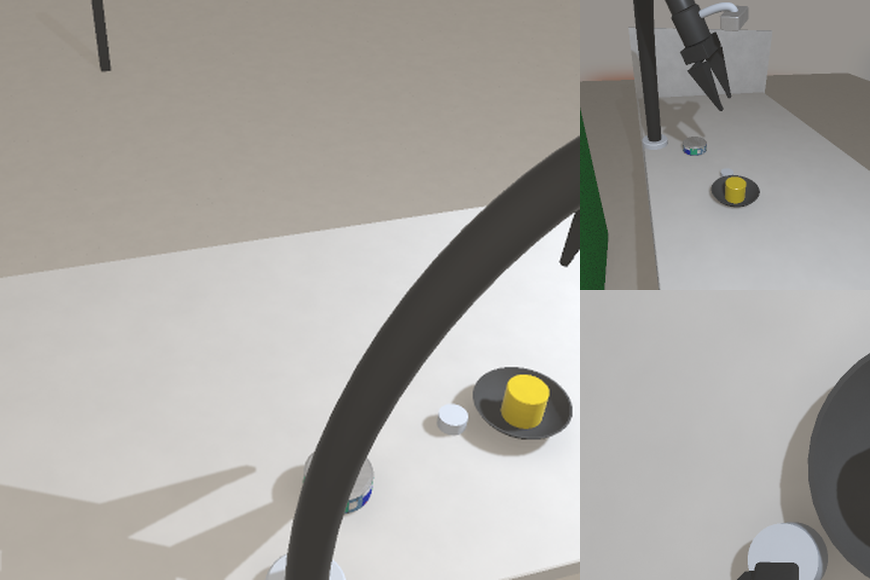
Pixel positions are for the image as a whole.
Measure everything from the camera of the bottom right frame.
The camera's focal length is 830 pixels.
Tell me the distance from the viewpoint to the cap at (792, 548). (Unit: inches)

16.9

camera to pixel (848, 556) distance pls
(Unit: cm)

40.9

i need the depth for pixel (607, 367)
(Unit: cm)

49.9

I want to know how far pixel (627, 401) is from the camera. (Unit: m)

0.493

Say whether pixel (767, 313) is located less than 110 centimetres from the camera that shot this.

yes

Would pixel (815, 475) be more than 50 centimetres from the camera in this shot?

no

